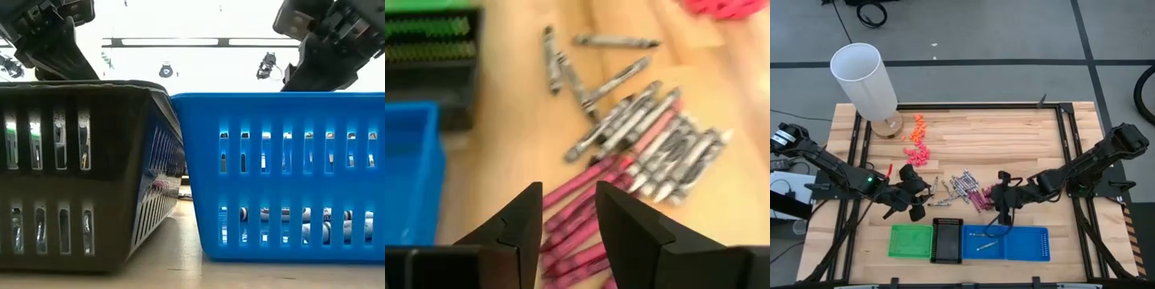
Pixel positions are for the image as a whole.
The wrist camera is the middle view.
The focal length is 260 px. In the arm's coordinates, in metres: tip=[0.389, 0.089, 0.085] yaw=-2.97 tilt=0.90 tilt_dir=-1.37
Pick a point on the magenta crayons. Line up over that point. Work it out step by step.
Magenta crayons: pixel (582, 232)
Spot straight below the gripper: (566, 235)
Gap right in the image ≈ 0.011 m
Gap up in the image ≈ 0.001 m
Image right, in the arm's axes = (cos(yaw), sin(yaw)) = (cos(-2.97), sin(-2.97)) = (-0.985, -0.171)
Image up, in the arm's axes = (-sin(yaw), cos(yaw)) = (0.171, -0.985)
Move = gap right × image right + gap up × image up = 0.011 × (-0.985, -0.171) + 0.001 × (0.171, -0.985) = (-0.011, -0.003) m
Target = tip + move = (0.389, 0.089) + (-0.011, -0.003) = (0.378, 0.086) m
Distance to move = √((-0.011)² + (-0.003)²) = 0.011 m
Already lined up (within 0.02 m)? 0.011 < 0.02, so yes
